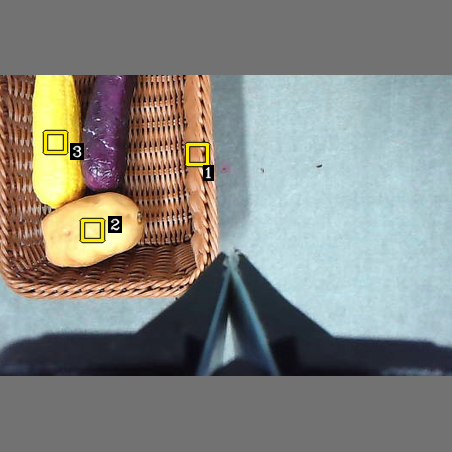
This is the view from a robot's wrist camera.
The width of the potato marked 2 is 6 cm.
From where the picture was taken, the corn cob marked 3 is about 33 cm away.
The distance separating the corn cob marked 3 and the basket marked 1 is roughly 13 cm.
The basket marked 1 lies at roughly 30 cm from the camera.
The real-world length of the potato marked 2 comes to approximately 9 cm.
